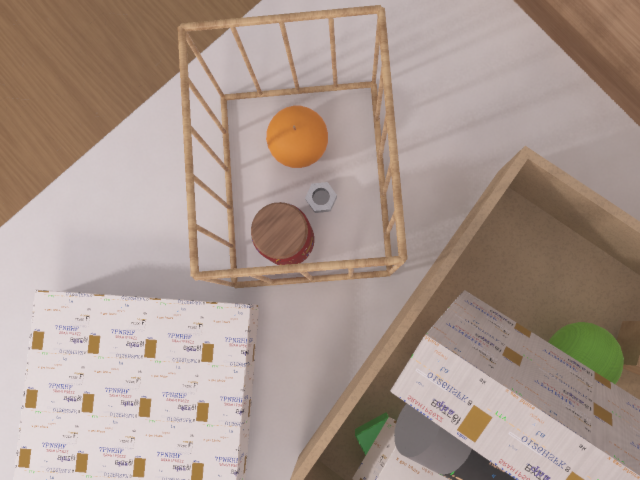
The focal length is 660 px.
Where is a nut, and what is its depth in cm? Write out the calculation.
Location: (318, 188)
Edge pixels: (306, 199), (336, 196)
Size in the image = sqrt((336 - 306)^2 + (199 - 196)^2) = 30 px
Actual size ≈ 3.5 cm
Distance = focal length * actual size / size in the image = 660 * 3.5 / 30 = 77.0 cm
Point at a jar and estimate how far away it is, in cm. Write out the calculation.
Location: (282, 234)
Edge pixels: (251, 233), (313, 233)
Size in the image = 313 - 251 = 62 px
Actual size ≈ 6.6 cm
Distance = focal length * actual size / size in the image = 660 * 6.6 / 62 = 70.3 cm
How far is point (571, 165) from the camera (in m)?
0.765
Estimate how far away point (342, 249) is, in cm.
76.7
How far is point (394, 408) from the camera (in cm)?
74.2
